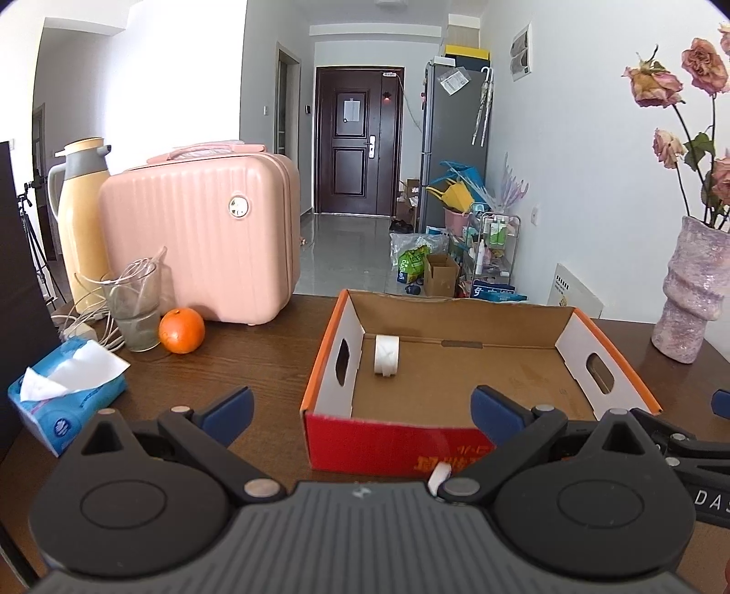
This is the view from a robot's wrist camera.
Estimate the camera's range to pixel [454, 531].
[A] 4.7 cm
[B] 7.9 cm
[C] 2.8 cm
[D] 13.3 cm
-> [A] 4.7 cm
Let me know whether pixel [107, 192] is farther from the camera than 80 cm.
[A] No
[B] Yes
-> [A] No
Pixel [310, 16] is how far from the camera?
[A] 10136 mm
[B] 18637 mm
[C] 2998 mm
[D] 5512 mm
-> [C] 2998 mm
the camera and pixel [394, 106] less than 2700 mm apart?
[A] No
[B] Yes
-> [A] No
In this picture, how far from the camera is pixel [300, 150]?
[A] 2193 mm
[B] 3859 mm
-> [B] 3859 mm
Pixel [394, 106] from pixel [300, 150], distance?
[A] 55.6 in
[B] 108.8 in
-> [A] 55.6 in
